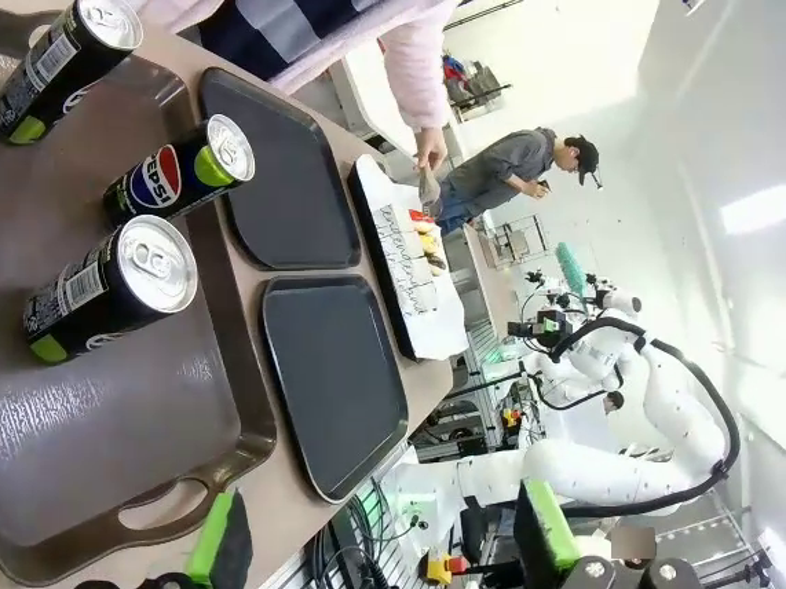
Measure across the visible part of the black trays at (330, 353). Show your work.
Actual size ≈ 26.4 cm
Edge pixels: (309, 279), (365, 477)
Size in pixels = √((365 - 309)² + (477 - 279)²) = 206 px
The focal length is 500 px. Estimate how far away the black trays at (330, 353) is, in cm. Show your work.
Depth = focal length × actual size / size in pixels = 500 × 26.4 / 206 = 64.1 cm
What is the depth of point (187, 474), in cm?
36.5
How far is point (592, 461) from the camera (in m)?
0.904
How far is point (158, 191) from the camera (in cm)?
31.6
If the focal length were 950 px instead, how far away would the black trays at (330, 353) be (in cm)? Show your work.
Depth = focal length × actual size / size in pixels = 950 × 26.4 / 206 = 121.7 cm
